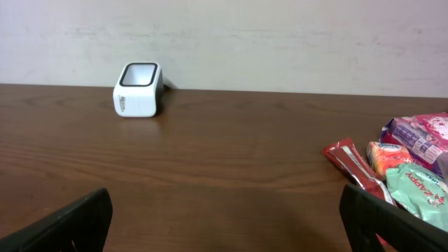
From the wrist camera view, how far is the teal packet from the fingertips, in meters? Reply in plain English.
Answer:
The fingertips are 0.289 m from the teal packet.
